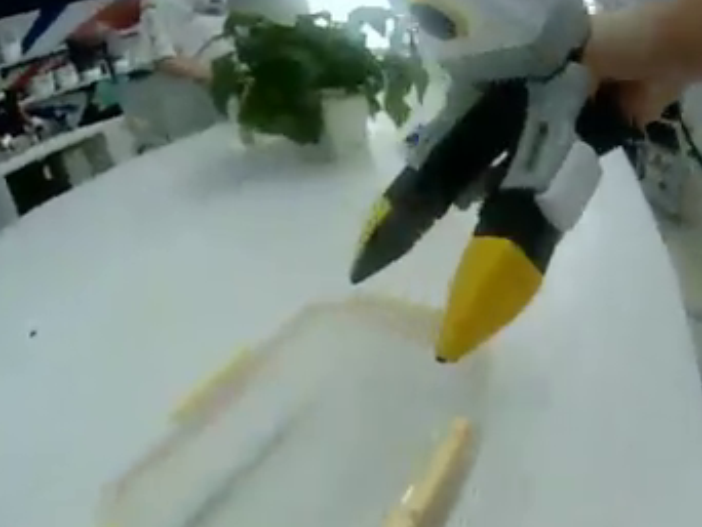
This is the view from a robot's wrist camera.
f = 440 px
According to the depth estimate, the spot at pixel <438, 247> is 47cm from the camera.
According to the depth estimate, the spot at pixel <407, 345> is 33cm from the camera.
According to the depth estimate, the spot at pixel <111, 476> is 22cm from the camera.
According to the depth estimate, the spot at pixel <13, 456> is 24cm from the camera.
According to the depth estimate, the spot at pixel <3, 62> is 297cm from the camera.
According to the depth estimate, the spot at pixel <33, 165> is 277cm from the camera.
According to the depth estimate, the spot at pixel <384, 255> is 23cm from the camera.
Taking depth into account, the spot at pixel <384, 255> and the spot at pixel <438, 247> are 24cm apart.
